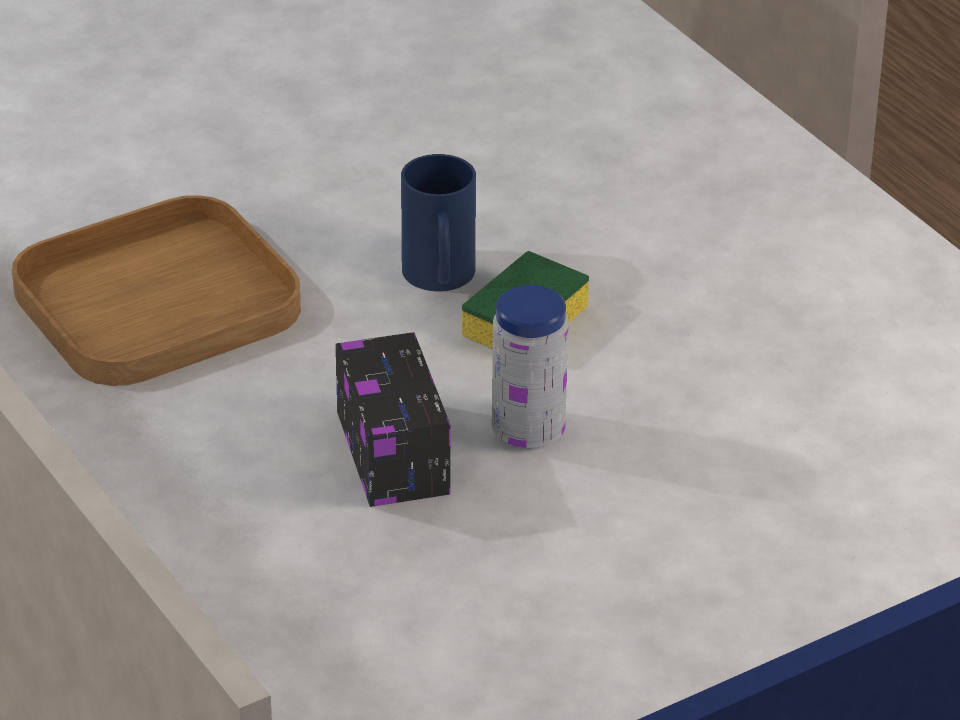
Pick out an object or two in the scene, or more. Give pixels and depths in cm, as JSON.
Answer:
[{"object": "mug", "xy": [438, 222], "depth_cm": 280.7}, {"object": "jar", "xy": [529, 367], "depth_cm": 263.1}]

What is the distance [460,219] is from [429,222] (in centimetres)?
2.9

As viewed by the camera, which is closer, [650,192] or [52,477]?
[52,477]

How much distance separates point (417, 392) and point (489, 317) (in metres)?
0.181

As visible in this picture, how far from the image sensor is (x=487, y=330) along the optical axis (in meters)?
2.794

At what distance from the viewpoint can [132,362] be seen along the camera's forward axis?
2747 mm

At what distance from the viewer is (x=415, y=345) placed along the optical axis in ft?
8.795

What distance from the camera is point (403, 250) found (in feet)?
9.432

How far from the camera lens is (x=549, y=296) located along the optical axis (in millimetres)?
2639

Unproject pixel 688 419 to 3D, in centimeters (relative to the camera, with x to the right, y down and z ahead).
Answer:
(18.3, 5.2, 272.7)

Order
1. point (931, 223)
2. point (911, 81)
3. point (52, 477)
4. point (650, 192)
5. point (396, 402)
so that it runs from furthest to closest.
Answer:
1. point (911, 81)
2. point (931, 223)
3. point (650, 192)
4. point (396, 402)
5. point (52, 477)

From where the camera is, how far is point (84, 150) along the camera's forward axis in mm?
3057

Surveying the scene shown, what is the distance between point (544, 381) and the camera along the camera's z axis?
8.671 ft

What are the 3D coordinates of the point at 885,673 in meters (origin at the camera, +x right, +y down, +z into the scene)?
(0.270, 0.209, 2.063)

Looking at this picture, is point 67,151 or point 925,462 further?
point 67,151

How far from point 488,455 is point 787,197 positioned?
1.613ft

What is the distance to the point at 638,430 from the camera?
2714 mm

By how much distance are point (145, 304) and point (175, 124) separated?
1.004ft
